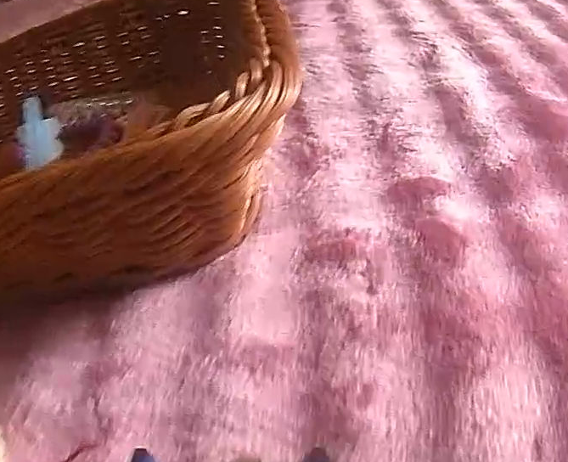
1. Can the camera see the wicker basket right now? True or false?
True.
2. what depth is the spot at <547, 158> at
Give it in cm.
Approximately 18.6 cm.
